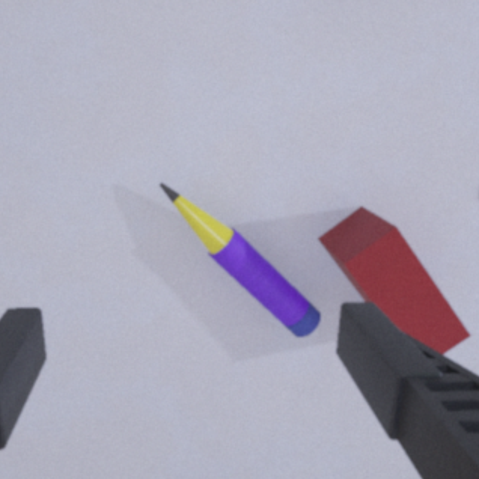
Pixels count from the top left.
Q: How far off are the gripper fingertips from the block at (393, 279), in m? Roughly is fine.
A: around 0.13m
Q: Looking at the image, does the marker at (249, 268) sit to the right of the end effector?
A: yes
Q: How far ahead of the fingertips is the marker at (249, 268), measured along the gripper's pointing direction, in m? Roughly is fine.
A: around 0.10m
